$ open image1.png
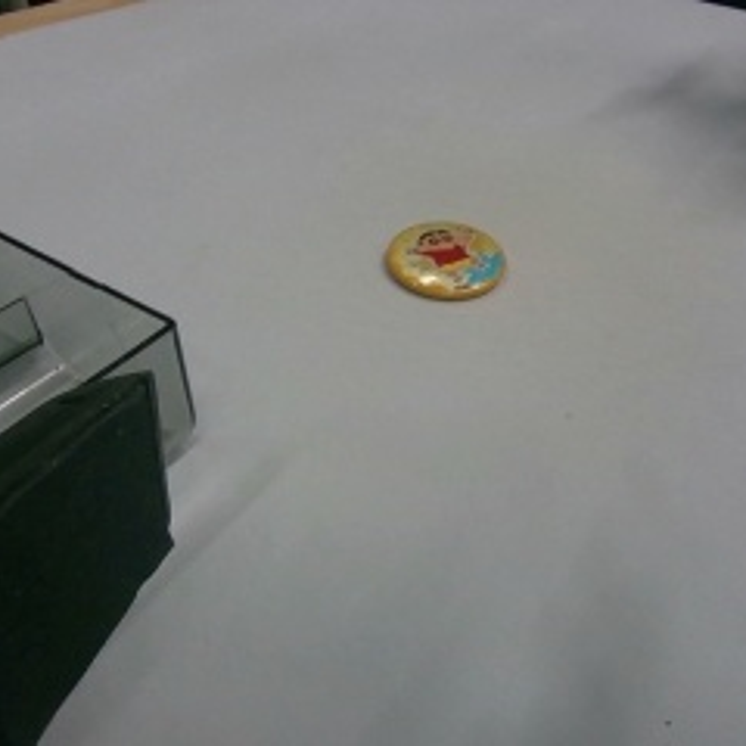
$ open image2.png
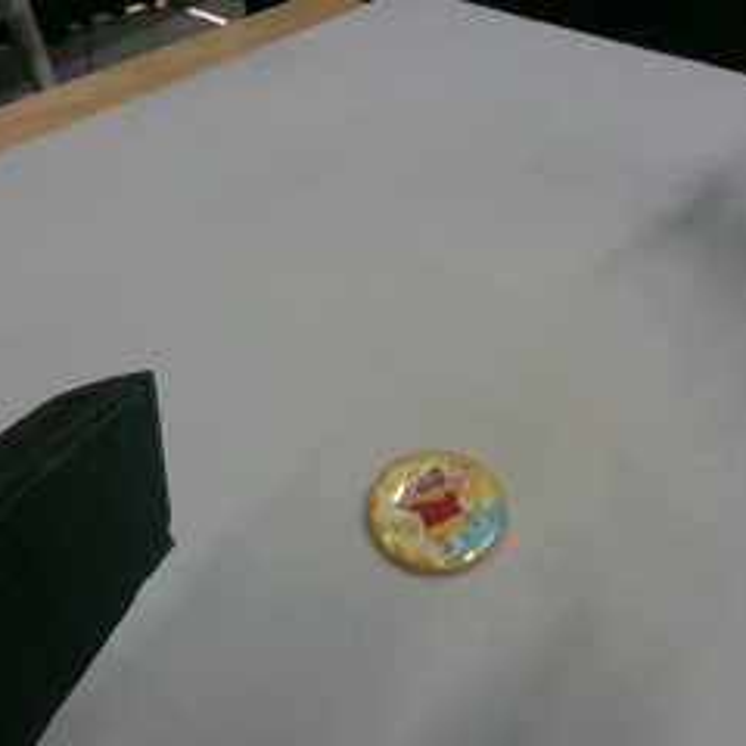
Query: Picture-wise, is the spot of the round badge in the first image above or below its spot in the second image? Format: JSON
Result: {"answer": "above"}
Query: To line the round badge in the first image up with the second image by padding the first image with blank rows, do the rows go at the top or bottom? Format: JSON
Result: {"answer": "top"}
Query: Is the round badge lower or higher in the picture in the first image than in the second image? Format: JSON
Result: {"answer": "higher"}
